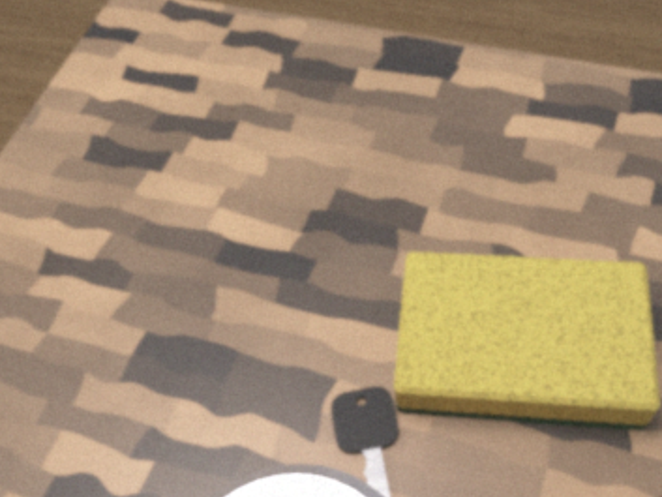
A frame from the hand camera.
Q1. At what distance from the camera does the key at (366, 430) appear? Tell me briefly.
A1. Looks like 32.4 cm.

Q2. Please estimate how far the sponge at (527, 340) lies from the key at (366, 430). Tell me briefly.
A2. My estimate is 7.6 cm.

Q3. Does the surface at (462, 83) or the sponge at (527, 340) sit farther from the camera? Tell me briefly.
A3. Looks like the surface at (462, 83).

